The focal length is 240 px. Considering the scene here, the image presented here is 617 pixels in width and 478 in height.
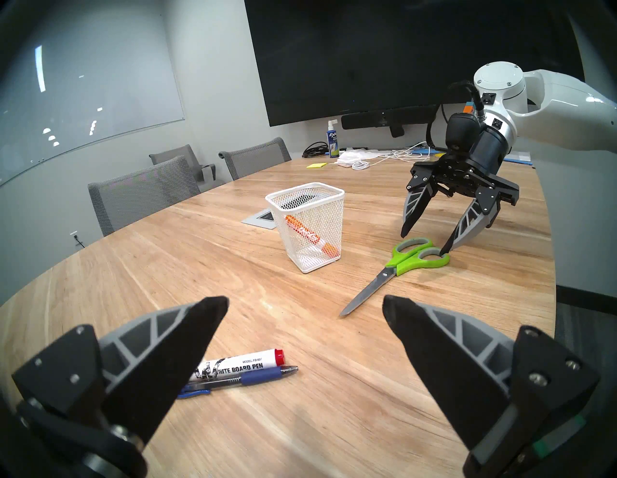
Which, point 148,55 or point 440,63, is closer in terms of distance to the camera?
point 440,63

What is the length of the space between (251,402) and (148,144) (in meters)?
2.69

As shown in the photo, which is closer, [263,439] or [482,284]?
[263,439]

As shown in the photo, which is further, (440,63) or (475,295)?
(440,63)

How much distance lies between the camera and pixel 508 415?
3.8cm

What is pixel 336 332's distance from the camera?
0.25 m

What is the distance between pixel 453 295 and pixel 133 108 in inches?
110.59

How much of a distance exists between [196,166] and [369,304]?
261.5cm

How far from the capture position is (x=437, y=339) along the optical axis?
0.242 feet

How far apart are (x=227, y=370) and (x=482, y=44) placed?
1.22m

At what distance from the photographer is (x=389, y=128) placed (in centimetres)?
119.4

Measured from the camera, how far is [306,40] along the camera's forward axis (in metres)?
1.10

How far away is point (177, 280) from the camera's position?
1.301 ft

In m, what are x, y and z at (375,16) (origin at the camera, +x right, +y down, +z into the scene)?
(0.297, -0.966, 0.859)

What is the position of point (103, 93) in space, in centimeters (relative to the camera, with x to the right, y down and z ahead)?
(-185.5, -130.8, 169.4)

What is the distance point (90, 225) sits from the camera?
1856 mm

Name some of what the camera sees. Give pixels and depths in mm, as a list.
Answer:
- orange-and-white marker [307,235]: 324 mm
- blue pen [259,378]: 208 mm

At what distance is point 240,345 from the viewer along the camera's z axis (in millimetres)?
255
